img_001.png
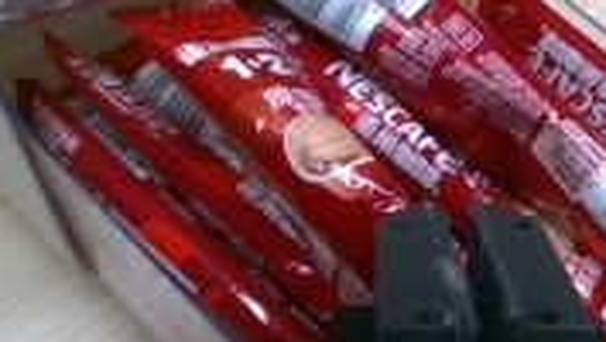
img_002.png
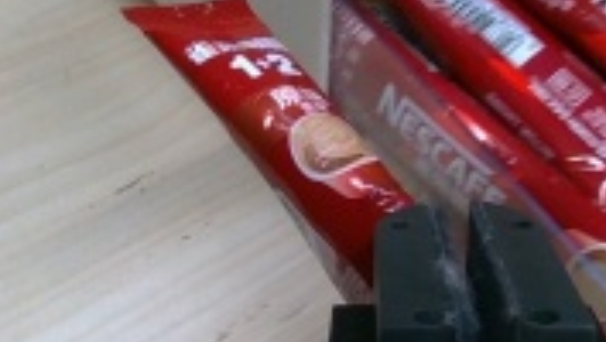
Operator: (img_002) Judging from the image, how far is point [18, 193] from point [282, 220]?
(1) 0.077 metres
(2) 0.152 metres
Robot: 1
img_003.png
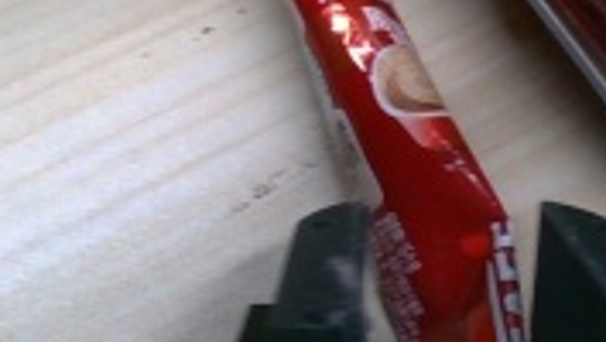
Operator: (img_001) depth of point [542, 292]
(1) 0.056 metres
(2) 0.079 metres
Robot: 2
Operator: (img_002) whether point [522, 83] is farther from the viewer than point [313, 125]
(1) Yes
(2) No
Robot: 1
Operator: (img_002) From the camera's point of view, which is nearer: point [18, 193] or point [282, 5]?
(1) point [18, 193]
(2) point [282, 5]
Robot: 2
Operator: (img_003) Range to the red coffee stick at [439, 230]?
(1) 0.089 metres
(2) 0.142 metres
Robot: 1
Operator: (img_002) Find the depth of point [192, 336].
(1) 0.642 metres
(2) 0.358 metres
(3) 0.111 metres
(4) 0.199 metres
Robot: 4
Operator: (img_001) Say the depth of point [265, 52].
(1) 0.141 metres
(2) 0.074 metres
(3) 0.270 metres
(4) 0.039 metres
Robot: 1
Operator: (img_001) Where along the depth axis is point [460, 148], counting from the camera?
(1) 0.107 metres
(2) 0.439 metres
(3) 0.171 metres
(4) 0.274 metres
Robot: 3
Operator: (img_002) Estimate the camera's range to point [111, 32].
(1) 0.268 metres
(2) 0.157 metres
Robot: 1
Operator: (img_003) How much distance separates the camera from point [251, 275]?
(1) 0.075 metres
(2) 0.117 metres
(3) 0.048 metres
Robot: 2
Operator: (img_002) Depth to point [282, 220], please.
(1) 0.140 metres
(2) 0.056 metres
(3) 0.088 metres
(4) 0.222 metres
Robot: 4
